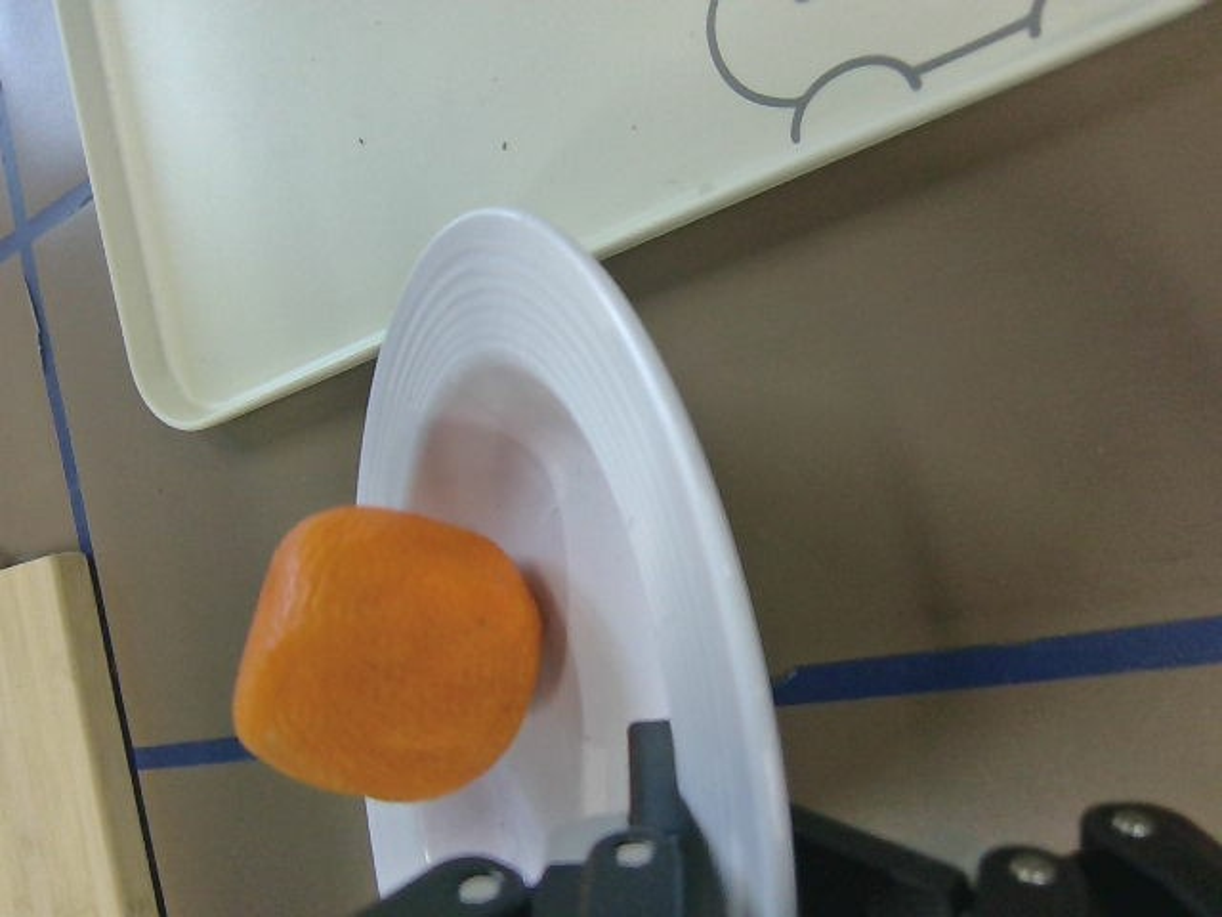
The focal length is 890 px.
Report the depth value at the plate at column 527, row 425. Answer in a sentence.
Measured from the camera, the plate at column 527, row 425 is 201 millimeters away.
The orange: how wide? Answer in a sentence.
To fit around the orange, the fingers should spread 69 millimeters.
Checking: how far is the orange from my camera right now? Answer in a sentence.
The picture puts the orange at a depth of 205 millimeters.
